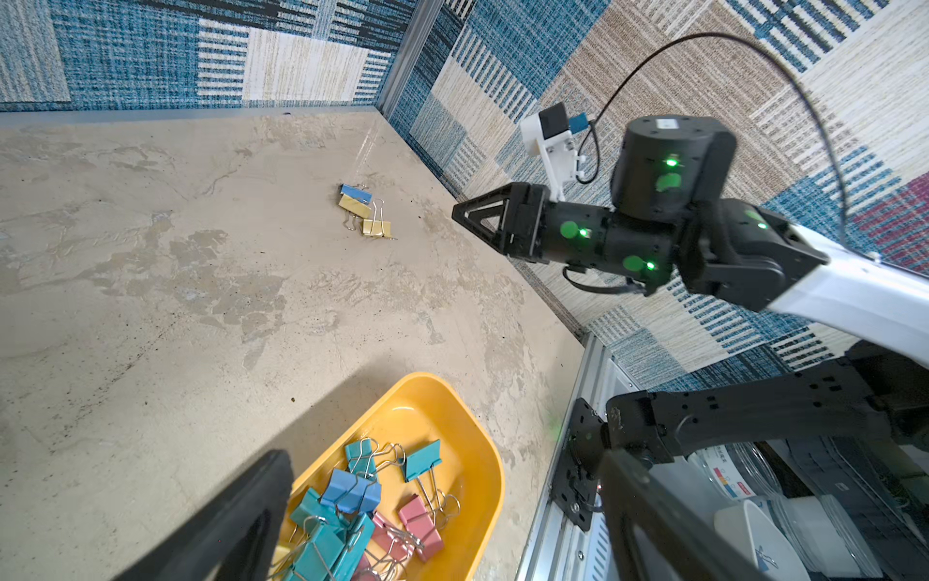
Input: Still short of the teal clip near (424, 458) after the jaws advance 300 mm straight ahead? (yes/no)
Output: No.
Input: On which side, left or right, of the fingers is the teal clip near (424, 458)?
Output: Left.
